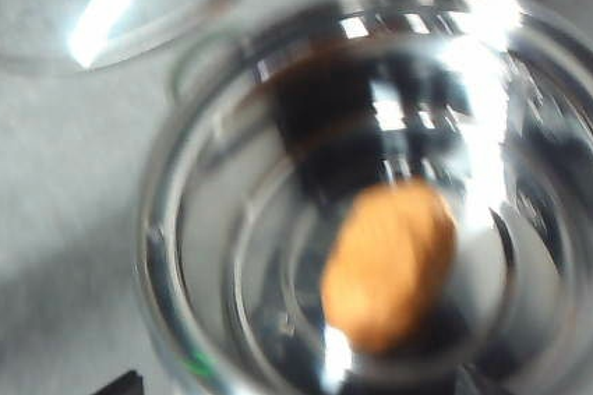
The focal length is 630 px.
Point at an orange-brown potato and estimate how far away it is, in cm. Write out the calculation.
Location: (389, 260)
Opposite edges: (350, 340), (428, 184)
Size in the image = √((428 − 350)² + (340 − 184)²) = 174 px
Actual size ≈ 9.1 cm
Depth = focal length × actual size ÷ size in the image = 630 × 9.1 ÷ 174 = 32.9 cm
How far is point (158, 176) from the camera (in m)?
0.33
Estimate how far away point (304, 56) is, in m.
0.35
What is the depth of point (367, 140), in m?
0.39
